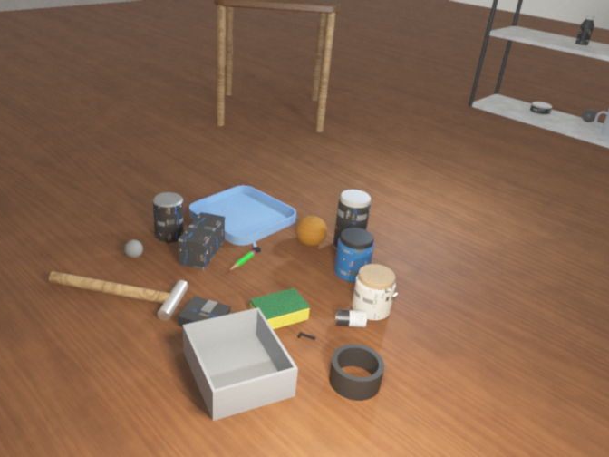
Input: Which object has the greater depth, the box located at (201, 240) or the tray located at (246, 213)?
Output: the tray
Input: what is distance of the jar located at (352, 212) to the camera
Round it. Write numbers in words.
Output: one hundred thirty-seven centimetres
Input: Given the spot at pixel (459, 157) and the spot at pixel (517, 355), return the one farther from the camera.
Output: the spot at pixel (459, 157)
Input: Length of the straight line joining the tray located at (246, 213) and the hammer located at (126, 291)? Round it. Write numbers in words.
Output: forty-seven centimetres
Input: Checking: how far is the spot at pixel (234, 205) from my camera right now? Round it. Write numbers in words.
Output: one hundred sixty-one centimetres
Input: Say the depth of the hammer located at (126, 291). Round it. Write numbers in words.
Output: one hundred twenty centimetres
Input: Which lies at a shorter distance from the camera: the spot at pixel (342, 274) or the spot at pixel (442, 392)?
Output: the spot at pixel (442, 392)
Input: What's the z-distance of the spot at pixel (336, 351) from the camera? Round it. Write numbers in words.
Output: one hundred six centimetres
